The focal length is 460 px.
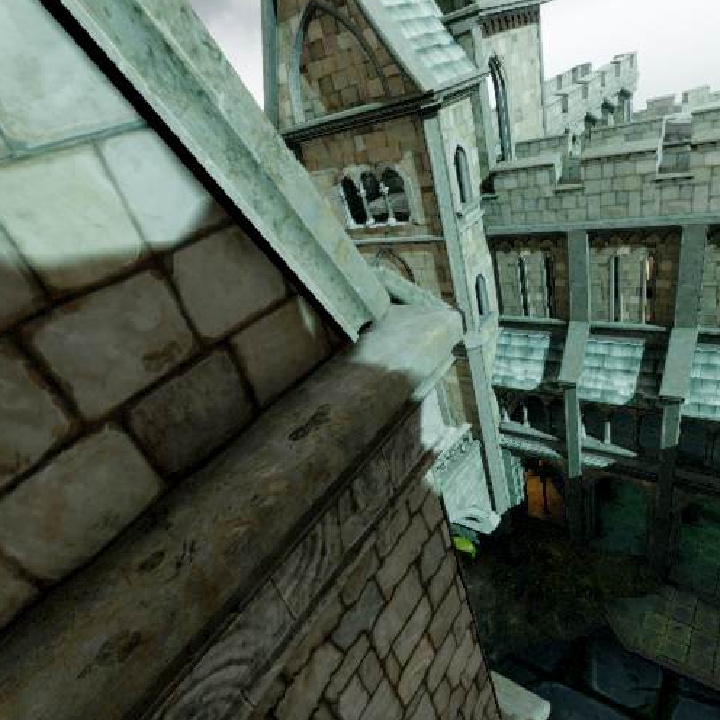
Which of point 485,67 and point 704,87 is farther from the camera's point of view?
point 704,87

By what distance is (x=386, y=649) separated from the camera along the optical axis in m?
2.79

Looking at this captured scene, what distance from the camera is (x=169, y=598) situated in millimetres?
1208

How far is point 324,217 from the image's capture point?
179cm

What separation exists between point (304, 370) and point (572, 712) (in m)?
20.5

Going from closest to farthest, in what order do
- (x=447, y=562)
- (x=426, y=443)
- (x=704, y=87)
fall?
(x=426, y=443)
(x=447, y=562)
(x=704, y=87)

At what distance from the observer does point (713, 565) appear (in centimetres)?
1829

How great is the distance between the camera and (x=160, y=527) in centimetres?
144

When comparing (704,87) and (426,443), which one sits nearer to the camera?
(426,443)

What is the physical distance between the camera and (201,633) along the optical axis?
1352 mm

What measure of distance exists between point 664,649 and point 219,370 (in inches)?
858

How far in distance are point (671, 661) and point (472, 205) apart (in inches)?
704

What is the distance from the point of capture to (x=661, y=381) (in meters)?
15.2

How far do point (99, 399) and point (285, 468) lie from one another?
1.90 feet

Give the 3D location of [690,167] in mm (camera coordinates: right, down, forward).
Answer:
(8881, -5136, 12351)

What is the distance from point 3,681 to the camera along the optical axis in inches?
44.3

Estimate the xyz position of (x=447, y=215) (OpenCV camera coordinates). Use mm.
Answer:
(2822, -4558, 14874)

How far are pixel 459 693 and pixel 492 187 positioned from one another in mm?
15722

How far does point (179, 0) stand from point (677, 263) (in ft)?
53.4

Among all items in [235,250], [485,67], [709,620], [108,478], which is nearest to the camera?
[108,478]

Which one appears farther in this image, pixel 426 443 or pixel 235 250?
pixel 426 443

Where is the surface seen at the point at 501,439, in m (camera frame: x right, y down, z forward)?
(6.30, 3.54, 20.20)

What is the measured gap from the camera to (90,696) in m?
1.06
